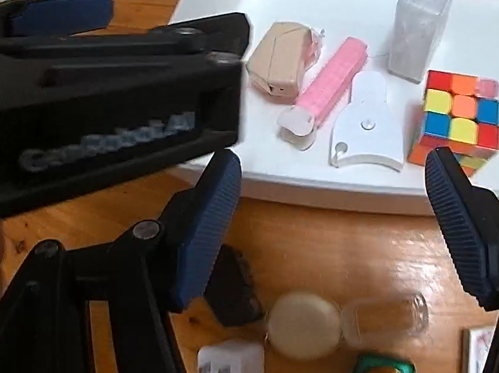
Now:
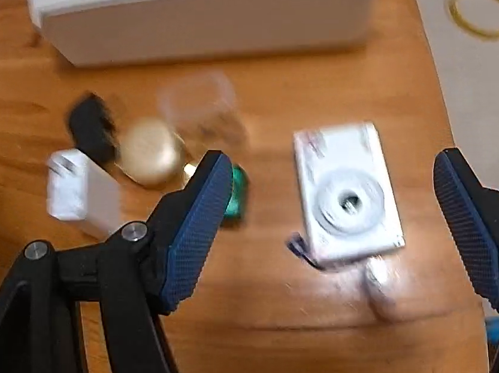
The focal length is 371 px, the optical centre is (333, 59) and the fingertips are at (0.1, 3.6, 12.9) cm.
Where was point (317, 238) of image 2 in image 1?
out of view
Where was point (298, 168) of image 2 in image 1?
[466, 362]
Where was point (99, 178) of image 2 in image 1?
[248, 369]
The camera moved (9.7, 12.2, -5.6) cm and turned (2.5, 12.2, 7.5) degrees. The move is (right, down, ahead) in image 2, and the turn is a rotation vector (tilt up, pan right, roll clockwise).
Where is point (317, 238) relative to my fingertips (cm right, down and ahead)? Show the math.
Same point in image 1: out of view, so can't triangulate
Estimated depth ≈ 19.9 cm
Right of the camera ≈ -0.9 cm
Down from the camera ≈ 10.5 cm
From the fingertips = (right, down, depth) − fingertips = (-0.9, 10.5, 19.9) − (0.1, 3.6, 12.9) = (-1.0, 6.9, 7.0) cm
Between the fingers? no
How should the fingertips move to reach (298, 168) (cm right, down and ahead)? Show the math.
Same point in image 1: (466, 362)
Lens distortion: too large to triangulate
Estimated depth ≈ 23.3 cm
Right of the camera ≈ -2.3 cm
Down from the camera ≈ 7.1 cm
From the fingertips = (right, down, depth) − fingertips = (-2.3, 7.1, 23.3) − (0.1, 3.6, 12.9) = (-2.4, 3.5, 10.4) cm
Between the fingers? no
